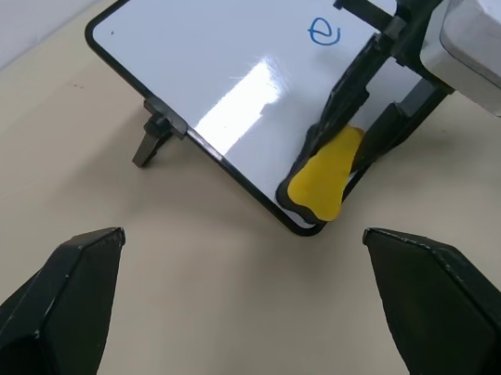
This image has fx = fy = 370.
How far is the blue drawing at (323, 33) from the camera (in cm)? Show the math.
True size ≈ 2.1 cm
Edge pixels: (311, 25), (337, 42)
Size in pixels = sqrt((337 - 311)^2 + (42 - 25)^2) = 31 px
Depth = focal length * true size / size in pixels = 370 * 2.1 / 31 = 25.1 cm
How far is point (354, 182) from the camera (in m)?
0.232
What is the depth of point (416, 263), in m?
0.080
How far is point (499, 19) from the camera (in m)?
0.106
